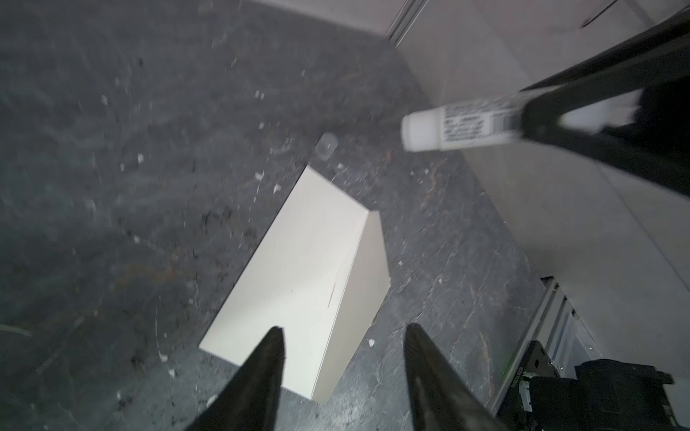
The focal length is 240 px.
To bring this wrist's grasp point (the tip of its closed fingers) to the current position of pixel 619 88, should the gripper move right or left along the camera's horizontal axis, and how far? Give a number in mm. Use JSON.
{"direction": "right", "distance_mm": 116}

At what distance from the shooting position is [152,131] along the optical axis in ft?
0.819

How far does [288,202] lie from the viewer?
0.296 metres

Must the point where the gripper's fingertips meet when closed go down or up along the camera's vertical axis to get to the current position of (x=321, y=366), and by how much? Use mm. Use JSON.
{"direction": "down", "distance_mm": 100}

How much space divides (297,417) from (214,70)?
15.16 inches

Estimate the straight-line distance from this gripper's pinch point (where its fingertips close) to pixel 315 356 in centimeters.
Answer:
17.3

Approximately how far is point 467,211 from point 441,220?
0.324 feet

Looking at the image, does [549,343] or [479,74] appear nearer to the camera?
[549,343]

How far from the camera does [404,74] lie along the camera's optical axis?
62.8 centimetres

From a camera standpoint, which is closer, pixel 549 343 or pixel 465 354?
pixel 465 354

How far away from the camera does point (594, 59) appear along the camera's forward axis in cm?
12.2

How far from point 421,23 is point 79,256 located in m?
0.817

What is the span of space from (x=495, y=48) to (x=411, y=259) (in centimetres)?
52.2

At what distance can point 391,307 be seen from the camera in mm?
310

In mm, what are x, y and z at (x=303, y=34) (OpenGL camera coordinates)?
(-80, 307, -466)

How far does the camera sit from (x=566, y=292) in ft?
1.821

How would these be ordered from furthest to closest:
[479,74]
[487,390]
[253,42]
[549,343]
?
[479,74], [549,343], [253,42], [487,390]

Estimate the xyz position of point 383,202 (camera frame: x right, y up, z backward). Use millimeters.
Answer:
(63, 3, -386)

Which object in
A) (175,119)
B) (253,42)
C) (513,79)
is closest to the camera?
(175,119)

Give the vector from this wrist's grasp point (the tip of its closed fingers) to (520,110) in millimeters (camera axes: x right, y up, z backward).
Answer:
(89, 95, -27)

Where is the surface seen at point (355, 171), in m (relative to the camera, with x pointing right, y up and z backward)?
(0.017, 0.048, -0.380)

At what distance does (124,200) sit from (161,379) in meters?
0.143

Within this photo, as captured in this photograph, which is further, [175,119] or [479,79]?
[479,79]

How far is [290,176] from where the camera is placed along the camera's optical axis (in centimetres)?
31.4

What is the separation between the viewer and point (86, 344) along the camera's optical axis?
0.169m

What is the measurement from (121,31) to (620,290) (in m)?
0.914

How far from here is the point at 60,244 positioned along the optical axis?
0.599ft
